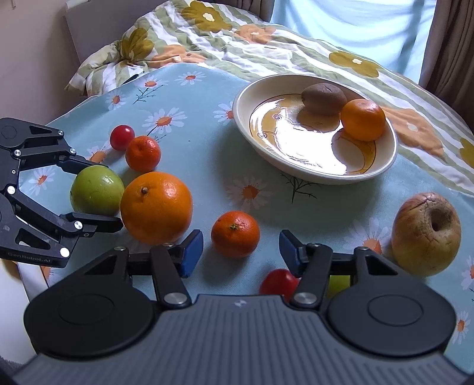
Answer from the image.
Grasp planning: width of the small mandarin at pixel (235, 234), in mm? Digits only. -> 35
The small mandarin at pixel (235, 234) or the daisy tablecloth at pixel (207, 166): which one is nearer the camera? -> small mandarin
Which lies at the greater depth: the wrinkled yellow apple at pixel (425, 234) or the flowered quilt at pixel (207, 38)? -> flowered quilt
